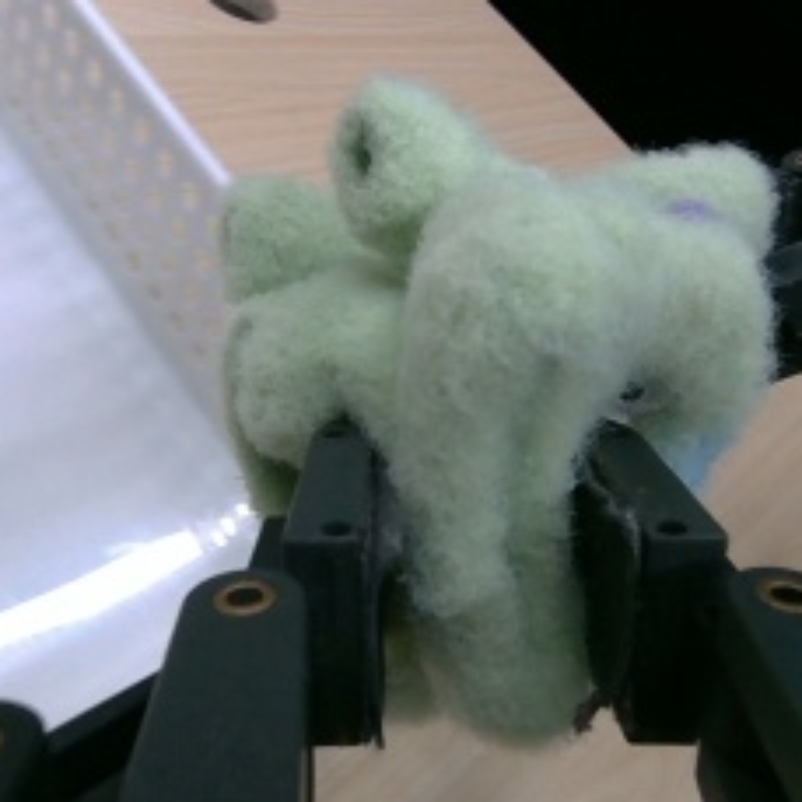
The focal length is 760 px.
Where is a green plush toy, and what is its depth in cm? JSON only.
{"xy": [488, 302], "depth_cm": 7.5}
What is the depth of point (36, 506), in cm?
23.4
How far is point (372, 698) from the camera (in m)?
0.076
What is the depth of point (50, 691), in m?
0.208
